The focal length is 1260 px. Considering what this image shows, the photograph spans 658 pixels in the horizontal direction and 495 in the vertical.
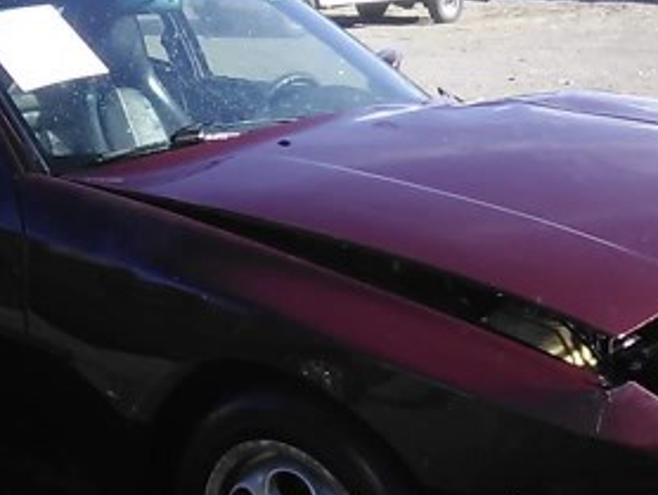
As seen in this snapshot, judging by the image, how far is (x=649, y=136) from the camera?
352cm

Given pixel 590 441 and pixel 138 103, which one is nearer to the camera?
pixel 590 441

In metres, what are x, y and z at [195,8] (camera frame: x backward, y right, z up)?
(-4.11, -0.43, 0.77)

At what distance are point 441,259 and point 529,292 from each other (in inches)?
8.1

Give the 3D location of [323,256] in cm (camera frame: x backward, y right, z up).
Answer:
(-275, -1, -2)

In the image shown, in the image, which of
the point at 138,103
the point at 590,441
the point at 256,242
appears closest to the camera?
the point at 590,441

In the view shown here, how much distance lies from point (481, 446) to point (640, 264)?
0.56 meters

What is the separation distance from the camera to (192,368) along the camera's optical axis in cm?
285

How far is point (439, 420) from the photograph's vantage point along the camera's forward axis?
2476mm

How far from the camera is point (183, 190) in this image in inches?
121

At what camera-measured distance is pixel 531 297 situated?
253cm

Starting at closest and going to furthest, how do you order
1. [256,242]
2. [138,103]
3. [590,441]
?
[590,441]
[256,242]
[138,103]

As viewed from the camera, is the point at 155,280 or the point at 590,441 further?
the point at 155,280

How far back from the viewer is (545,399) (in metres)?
2.41

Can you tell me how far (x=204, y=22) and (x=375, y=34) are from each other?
51.7 feet

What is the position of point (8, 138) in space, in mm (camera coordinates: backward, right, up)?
(-3323, -844, 286)

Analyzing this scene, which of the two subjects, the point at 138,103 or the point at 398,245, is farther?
the point at 138,103

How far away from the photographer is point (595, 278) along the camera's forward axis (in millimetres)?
2607

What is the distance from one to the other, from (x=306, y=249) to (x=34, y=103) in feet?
3.53

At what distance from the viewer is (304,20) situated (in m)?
4.47

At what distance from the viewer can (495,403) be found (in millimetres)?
2424

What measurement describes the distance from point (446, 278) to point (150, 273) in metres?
0.72

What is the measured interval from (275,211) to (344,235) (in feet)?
0.70
